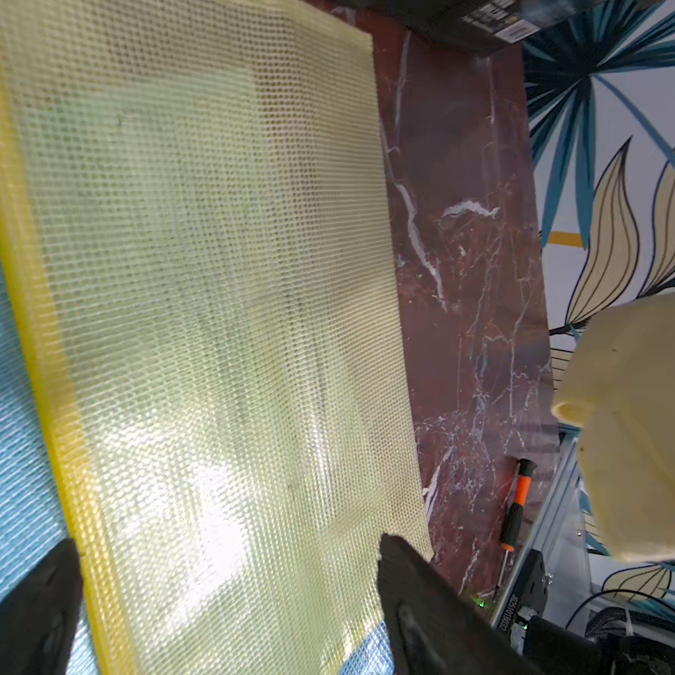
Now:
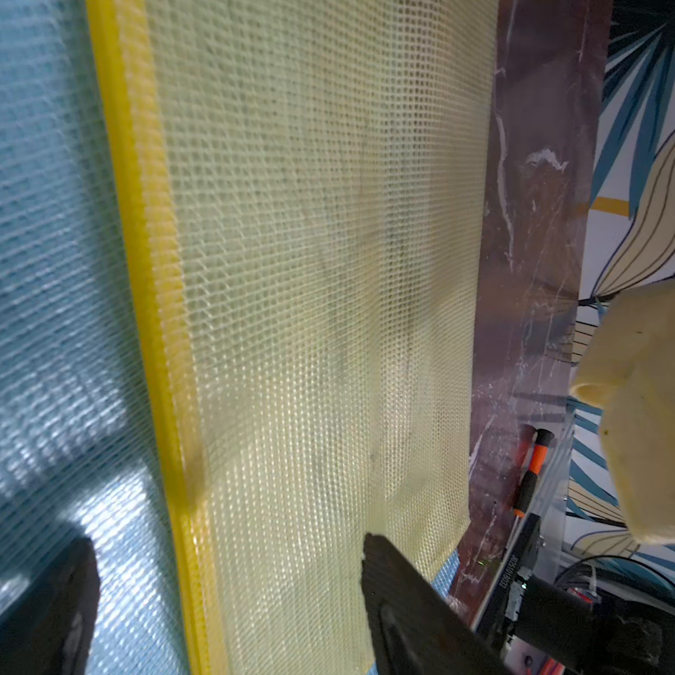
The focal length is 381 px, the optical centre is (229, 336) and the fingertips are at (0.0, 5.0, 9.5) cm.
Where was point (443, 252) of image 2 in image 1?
[349, 303]
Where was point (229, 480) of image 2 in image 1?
[123, 508]
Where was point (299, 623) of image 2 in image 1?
[219, 642]
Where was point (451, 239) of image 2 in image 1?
[358, 291]
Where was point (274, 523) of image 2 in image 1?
[179, 547]
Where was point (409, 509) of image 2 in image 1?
[351, 539]
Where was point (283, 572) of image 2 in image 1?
[193, 593]
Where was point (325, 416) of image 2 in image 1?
[227, 452]
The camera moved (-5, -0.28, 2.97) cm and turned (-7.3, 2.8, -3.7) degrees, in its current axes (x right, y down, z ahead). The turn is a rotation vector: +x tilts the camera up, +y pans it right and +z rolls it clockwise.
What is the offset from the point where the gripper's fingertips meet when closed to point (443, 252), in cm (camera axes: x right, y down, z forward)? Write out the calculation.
Same point in image 1: (349, 303)
Lens distortion: small
Corrected for the turn = (349, 303) rotated by (7.3, -2.8, 3.7) degrees = (334, 261)
Disparity in x = 334 - 443 = -109 px
Pixels from centre = 334 - 229 = 105 px
Depth = (focal length * move right - pixels from centre * move ahead) / disparity = (381 * (-5) - 105 * 2.97) / (-109) = (-1905 - 311.85) / (-109) = -2216.85 / (-109) = 20.3 cm
Right of the camera: about 11.4 cm
Down from the camera: about -4.2 cm
Offset = (right, down, depth) - fingertips = (11.4, -4.2, 20.3) - (0.0, 5.0, 9.5) = (11.4, -9.2, 10.8) cm
Between the fingers? no
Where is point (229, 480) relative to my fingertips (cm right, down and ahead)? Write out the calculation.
Same point in image 1: (123, 508)
Lens distortion: small
Corrected for the turn = (123, 508) rotated by (7.3, -2.8, 3.7) degrees = (99, 447)
Disparity in x = 99 - 229 = -130 px
Pixels from centre = 99 - 229 = -130 px
Depth = (focal length * move right - pixels from centre * move ahead) / disparity = (381 * (-5) - (-130) * 2.97) / (-130) = (-1905 - (-386.1)) / (-130) = -1518.9 / (-130) = 11.7 cm
Right of the camera: about 0.0 cm
Down from the camera: about 4.1 cm
Offset = (right, down, depth) - fingertips = (0.0, 4.1, 11.7) - (0.0, 5.0, 9.5) = (0.0, -0.9, 2.2) cm
Between the fingers? no
